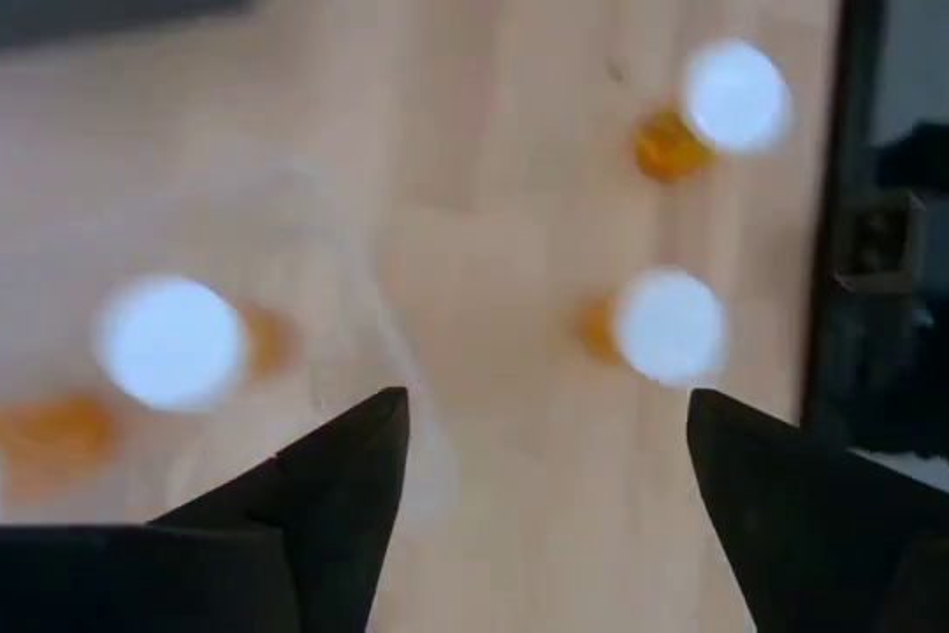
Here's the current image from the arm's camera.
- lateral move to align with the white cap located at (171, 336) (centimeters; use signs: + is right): -12.5
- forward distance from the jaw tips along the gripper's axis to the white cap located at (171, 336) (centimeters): 9.0
